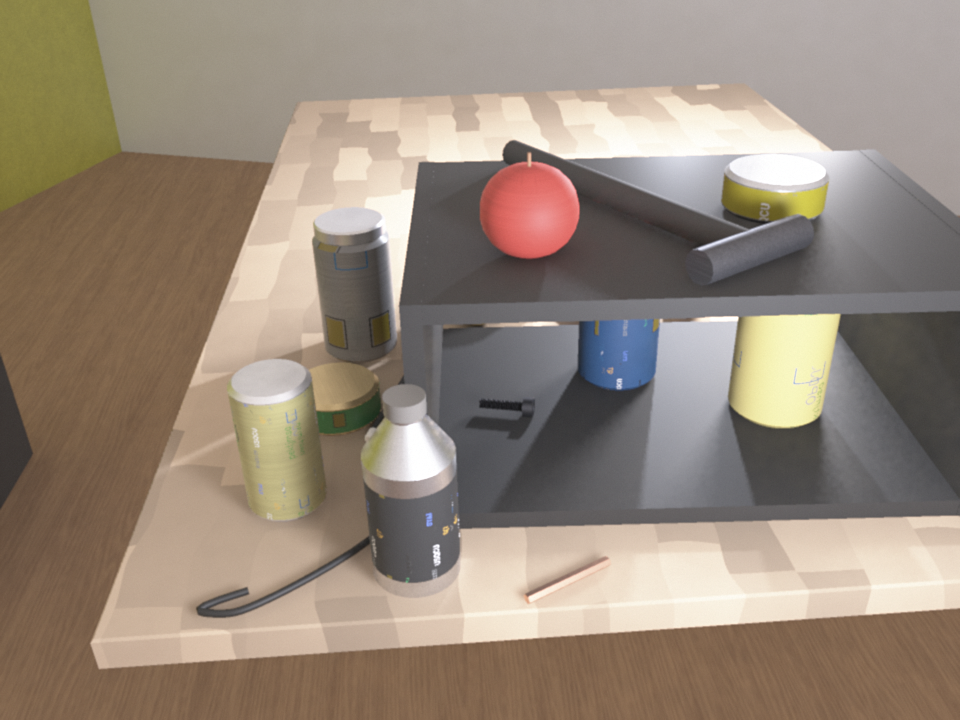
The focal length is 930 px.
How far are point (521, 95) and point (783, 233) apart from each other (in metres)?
1.33

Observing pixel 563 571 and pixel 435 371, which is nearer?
pixel 563 571

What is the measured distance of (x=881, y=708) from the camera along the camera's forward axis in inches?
66.51

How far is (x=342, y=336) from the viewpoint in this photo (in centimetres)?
97.3

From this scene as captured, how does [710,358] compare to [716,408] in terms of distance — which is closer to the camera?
[716,408]

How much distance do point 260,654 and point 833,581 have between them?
1.404 ft

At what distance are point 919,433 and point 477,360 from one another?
41.9 centimetres

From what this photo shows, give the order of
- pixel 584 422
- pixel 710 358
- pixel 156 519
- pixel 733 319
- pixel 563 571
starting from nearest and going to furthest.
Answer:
pixel 563 571, pixel 156 519, pixel 584 422, pixel 710 358, pixel 733 319

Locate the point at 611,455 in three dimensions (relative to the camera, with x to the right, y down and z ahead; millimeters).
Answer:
(115, 83, 813)

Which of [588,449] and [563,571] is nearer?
[563,571]

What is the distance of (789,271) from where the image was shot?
0.69 meters

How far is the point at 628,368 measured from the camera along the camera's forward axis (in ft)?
2.90

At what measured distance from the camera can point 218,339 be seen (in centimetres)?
104.7

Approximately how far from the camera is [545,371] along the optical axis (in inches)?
36.95

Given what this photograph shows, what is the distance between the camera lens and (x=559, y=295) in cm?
66.3

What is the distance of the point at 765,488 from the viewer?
768 mm

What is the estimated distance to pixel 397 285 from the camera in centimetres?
115.8

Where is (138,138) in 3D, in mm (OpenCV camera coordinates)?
(-1708, -1108, 4654)

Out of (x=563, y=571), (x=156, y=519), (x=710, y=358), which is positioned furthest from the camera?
(x=710, y=358)

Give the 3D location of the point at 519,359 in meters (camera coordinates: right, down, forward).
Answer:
(0.041, -0.001, 0.960)

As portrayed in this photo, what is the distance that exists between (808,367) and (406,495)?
0.38 metres

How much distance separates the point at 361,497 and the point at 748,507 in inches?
12.63

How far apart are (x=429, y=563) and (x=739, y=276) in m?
0.31
